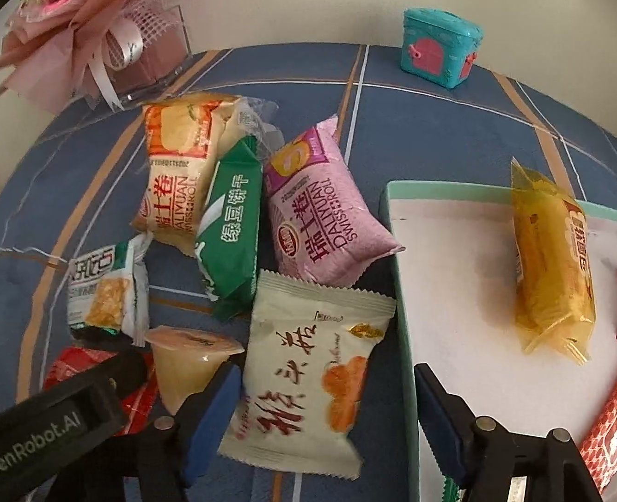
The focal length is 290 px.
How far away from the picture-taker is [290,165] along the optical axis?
5.56 inches

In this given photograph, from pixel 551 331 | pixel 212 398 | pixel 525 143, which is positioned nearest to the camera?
pixel 212 398

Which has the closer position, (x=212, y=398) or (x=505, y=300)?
(x=212, y=398)

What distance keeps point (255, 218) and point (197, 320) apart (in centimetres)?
6.3

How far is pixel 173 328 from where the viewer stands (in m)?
0.126

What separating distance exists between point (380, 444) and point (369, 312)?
0.062 m

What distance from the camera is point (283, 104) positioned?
230 millimetres

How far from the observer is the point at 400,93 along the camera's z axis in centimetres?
23.6

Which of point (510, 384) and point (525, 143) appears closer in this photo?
point (510, 384)

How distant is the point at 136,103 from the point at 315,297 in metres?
0.361

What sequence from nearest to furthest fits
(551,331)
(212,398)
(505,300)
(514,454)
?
(514,454) < (212,398) < (551,331) < (505,300)

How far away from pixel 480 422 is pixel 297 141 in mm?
151

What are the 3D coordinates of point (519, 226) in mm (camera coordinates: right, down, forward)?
(117, -18, 127)

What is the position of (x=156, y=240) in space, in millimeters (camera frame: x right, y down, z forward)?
(-100, -9, 169)

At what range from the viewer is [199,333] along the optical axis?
125 mm

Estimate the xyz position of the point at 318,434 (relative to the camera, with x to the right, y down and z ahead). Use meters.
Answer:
(0.003, 0.071, 0.095)

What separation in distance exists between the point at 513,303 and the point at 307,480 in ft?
0.471

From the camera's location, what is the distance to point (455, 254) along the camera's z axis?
147 mm

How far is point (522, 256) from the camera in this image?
0.124 metres

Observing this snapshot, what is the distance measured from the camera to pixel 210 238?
11.6cm

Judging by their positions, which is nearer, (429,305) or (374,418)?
(374,418)

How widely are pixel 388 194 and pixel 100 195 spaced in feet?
0.776

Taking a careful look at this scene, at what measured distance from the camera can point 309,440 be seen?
0.309 ft
